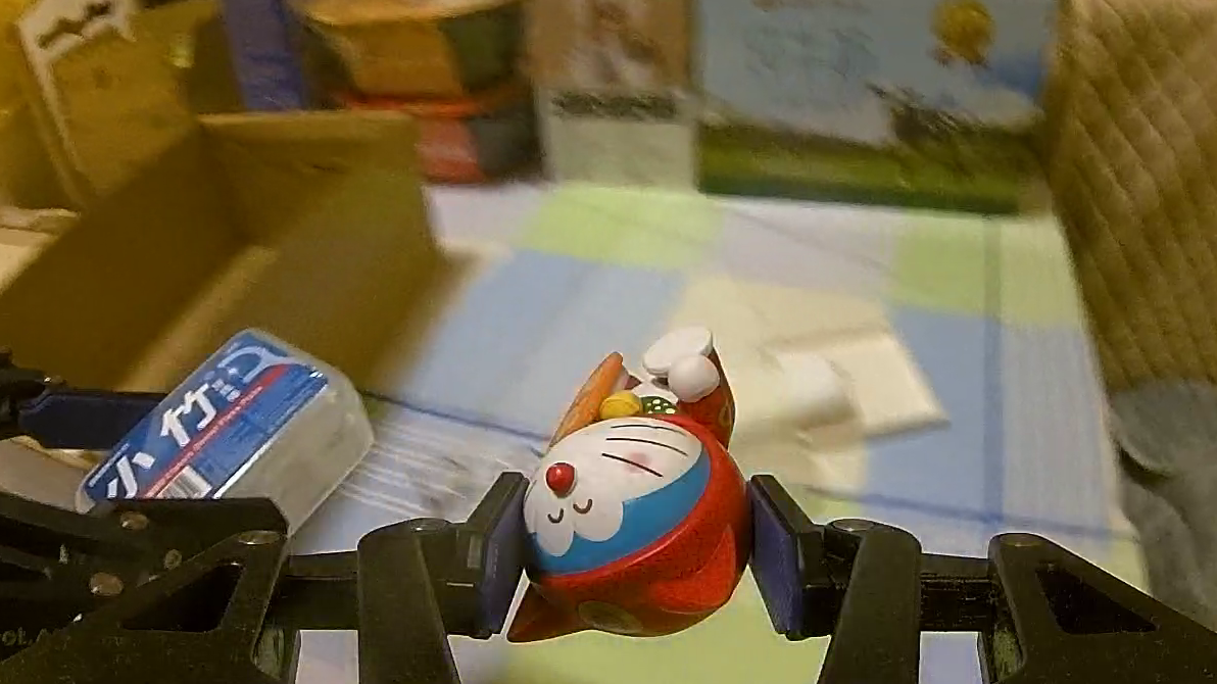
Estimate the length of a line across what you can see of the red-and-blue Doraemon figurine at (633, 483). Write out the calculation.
Physical size ≈ 3.5 cm
Edge pixels: (528, 488), (742, 478)
Size in the image = √((742 − 528)² + (488 − 478)²) = 214 px
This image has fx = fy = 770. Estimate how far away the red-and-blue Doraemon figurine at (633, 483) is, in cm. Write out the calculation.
Depth = focal length × physical size / size in the image = 770 × 3.5 / 214 = 12.6 cm
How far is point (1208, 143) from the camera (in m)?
0.557
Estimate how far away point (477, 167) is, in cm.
66.0
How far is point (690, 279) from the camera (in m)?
0.552
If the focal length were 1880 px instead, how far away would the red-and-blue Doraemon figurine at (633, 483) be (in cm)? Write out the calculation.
Depth = focal length × physical size / size in the image = 1880 × 3.5 / 214 = 30.7 cm
